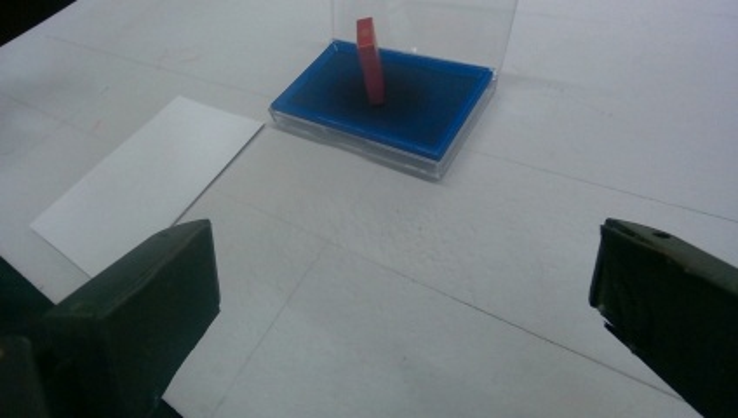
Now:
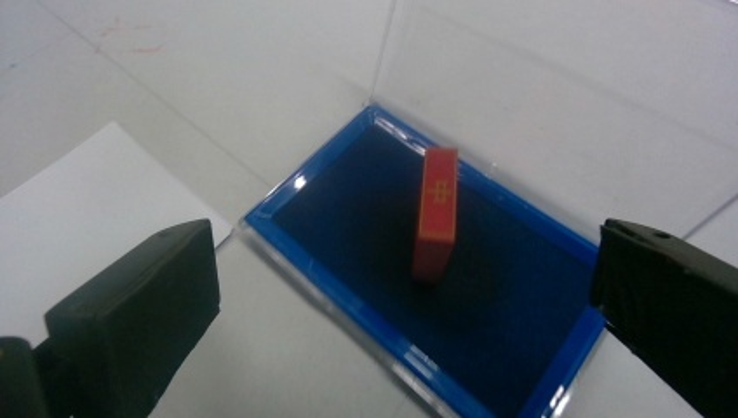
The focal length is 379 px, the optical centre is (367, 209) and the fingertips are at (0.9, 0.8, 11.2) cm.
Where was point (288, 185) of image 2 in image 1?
[292, 86]
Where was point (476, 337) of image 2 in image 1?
[410, 118]
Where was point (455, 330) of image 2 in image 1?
[398, 118]
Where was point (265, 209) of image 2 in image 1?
[282, 100]
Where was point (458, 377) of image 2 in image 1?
[403, 135]
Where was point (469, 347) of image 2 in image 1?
[407, 123]
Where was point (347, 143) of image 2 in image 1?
[323, 63]
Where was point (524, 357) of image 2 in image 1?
[438, 119]
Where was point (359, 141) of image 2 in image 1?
[330, 60]
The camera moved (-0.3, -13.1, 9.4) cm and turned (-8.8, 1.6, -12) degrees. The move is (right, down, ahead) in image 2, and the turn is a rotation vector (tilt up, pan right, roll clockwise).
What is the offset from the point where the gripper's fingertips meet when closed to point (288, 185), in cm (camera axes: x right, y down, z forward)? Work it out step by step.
Match in image 1: (292, 86)
Lens distortion: small
Without the rotation = (292, 86) rotated by (8.8, -1.6, 12) degrees = (311, 2)
Shift in y = 2 - 185 = -183 px
Pixels from centre = 2 - 209 = -207 px
Depth = (focal length × move down - pixels from centre × move ahead) / shift = (379 × (-13.1) - (-207) × 9.4) / (-183) = (-4964.9 - (-1945.8)) / (-183) = -3019.1 / (-183) = 16.5 cm
Right of the camera = (x - centre x) × depth / focal length = (288 - 367) × 16.5 / 379 = -3.4 cm
Down from the camera = (y - centre y) × depth / focal length = (185 - 209) × 16.5 / 379 = -1.0 cm
From the fingertips = (right, down, depth) - fingertips = (-3.4, -1.0, 16.5) - (0.9, 0.8, 11.2) = (-4.3, -1.8, 5.3) cm
Would closing now pinch that exact spot? no
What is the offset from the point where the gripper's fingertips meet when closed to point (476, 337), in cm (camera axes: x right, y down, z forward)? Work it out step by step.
Match in image 1: (410, 118)
Lens distortion: small
Without the rotation = (410, 118) rotated by (8.8, -1.6, 12) degrees = (426, 65)
Shift in y = 65 - 337 = -272 px
Pixels from centre = 65 - 209 = -144 px
Depth = (focal length × move down - pixels from centre × move ahead) / shift = (379 × (-13.1) - (-144) × 9.4) / (-272) = (-4964.9 - (-1353.6)) / (-272) = -3611.3 / (-272) = 13.3 cm
Right of the camera = (x - centre x) × depth / focal length = (476 - 367) × 13.3 / 379 = 3.8 cm
Down from the camera = (y - centre y) × depth / focal length = (337 - 209) × 13.3 / 379 = 4.5 cm
From the fingertips = (right, down, depth) - fingertips = (3.8, 4.5, 13.3) - (0.9, 0.8, 11.2) = (2.9, 3.7, 2.1) cm
Would closing now pinch that exact spot? no
